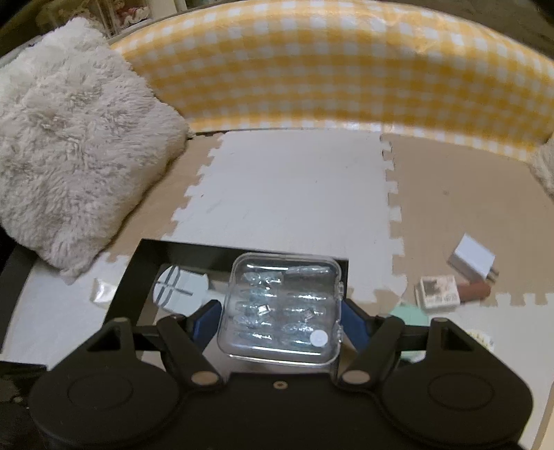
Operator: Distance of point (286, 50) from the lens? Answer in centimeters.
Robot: 28.8 cm
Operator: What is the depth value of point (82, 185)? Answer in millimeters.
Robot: 262 mm
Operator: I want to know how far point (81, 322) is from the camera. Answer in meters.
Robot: 0.252 m
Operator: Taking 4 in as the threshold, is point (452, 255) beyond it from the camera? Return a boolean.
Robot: true
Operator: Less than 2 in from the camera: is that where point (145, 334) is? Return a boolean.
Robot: false
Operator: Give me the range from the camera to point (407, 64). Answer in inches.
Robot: 10.3 in
